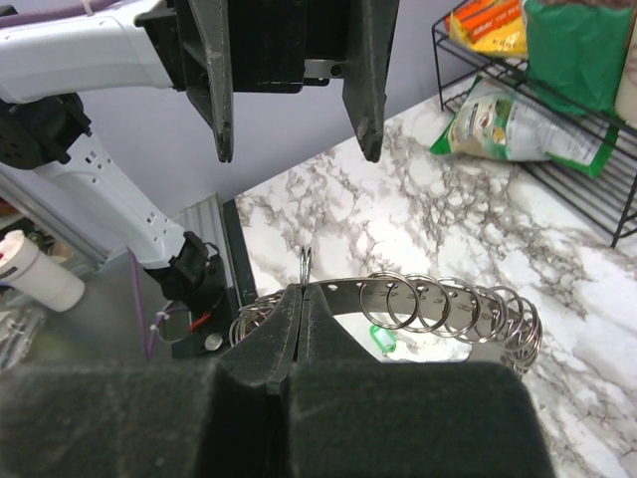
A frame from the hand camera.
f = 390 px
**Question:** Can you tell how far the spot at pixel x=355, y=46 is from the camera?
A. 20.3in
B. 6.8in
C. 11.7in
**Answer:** B

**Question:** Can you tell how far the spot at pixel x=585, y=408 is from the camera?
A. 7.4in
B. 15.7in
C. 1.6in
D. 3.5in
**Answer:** B

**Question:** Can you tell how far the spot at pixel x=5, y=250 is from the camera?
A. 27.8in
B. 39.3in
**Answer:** A

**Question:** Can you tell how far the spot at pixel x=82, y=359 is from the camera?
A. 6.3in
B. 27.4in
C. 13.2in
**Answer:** B

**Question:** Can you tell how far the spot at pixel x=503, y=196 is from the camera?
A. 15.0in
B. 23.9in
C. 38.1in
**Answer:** B

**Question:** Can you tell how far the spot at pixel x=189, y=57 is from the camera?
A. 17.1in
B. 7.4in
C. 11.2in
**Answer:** B

